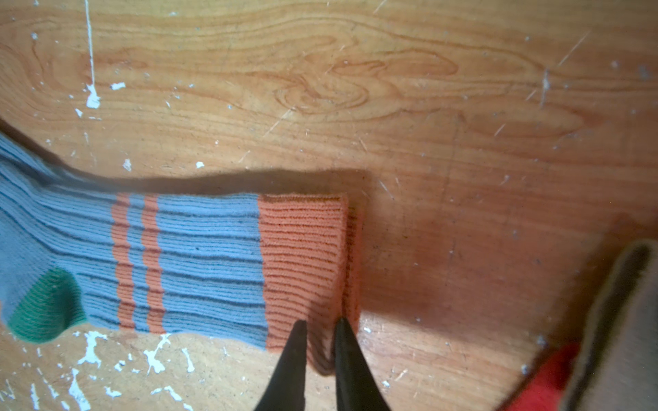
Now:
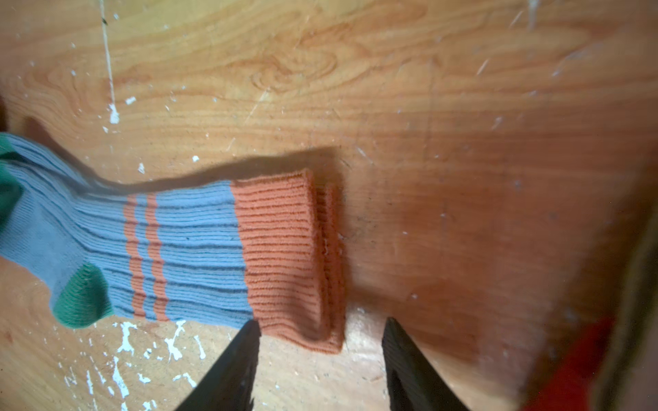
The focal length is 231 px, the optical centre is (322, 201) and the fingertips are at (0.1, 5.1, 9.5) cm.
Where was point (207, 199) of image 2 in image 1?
[227, 210]
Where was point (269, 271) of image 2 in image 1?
[288, 290]
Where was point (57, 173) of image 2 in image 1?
[7, 157]
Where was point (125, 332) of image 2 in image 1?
[91, 342]
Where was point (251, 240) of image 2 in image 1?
[273, 257]
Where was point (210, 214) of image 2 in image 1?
[229, 225]
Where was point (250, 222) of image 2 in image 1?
[274, 238]
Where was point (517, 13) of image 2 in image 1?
[532, 91]
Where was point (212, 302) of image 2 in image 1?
[224, 316]
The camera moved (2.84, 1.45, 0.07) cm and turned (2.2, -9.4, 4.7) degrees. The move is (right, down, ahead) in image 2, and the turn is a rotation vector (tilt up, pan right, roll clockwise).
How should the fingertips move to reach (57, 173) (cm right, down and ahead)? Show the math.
In image 1: (7, 157)
Lens distortion: small
Corrected for the turn = (7, 157) rotated by (-2.2, 9.4, -4.7) degrees = (95, 193)
Disparity in x = 95 - 57 = 38 px
Pixels from centre = 95 - 322 = -227 px
Depth = (focal length * move right - pixels from centre * move ahead) / disparity = (231 * 2.84 - (-227) * 0.07) / 38 = (656.04 - (-15.89)) / 38 = 671.93 / 38 = 17.7 cm
Right of the camera = (x - centre x) * depth / focal length = (57 - 322) * 17.7 / 231 = -20.3 cm
Down from the camera = (y - centre y) * depth / focal length = (173 - 201) * 17.7 / 231 = -2.1 cm
Offset = (right, down, depth) - fingertips = (-20.3, -2.1, 17.7) - (0.1, 5.1, 9.5) = (-20.4, -7.2, 8.2) cm
Would the fingertips close on that exact spot? no
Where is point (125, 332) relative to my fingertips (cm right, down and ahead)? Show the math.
In image 1: (91, 342)
Lens distortion: small
Corrected for the turn = (91, 342) rotated by (-2.2, 9.4, -4.7) degrees = (163, 350)
Disparity in x = 163 - 125 = 38 px
Pixels from centre = 163 - 322 = -159 px
Depth = (focal length * move right - pixels from centre * move ahead) / disparity = (231 * 2.84 - (-159) * 0.07) / 38 = (656.04 - (-11.13)) / 38 = 667.17 / 38 = 17.6 cm
Right of the camera ~ -15.0 cm
Down from the camera ~ 9.4 cm
Offset = (right, down, depth) - fingertips = (-15.0, 9.4, 17.6) - (0.1, 5.1, 9.5) = (-15.1, 4.3, 8.1) cm
Would the fingertips close on that exact spot? no
